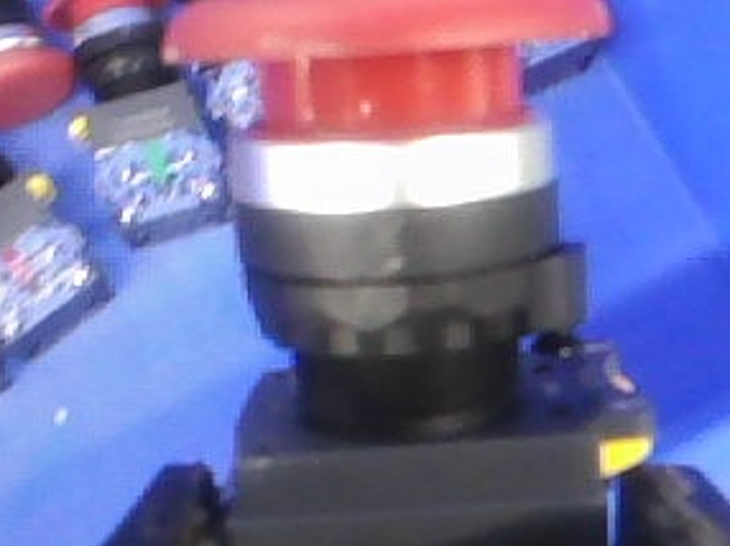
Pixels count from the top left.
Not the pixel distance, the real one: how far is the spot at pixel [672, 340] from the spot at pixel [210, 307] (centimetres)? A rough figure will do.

About 14 cm

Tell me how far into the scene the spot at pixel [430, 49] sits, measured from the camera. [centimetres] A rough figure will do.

About 9 cm

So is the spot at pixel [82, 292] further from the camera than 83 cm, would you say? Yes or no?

No

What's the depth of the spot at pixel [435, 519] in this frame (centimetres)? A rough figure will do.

About 10 cm

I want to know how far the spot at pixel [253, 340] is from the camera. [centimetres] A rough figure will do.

About 38 cm

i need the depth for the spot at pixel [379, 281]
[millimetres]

About 99 mm

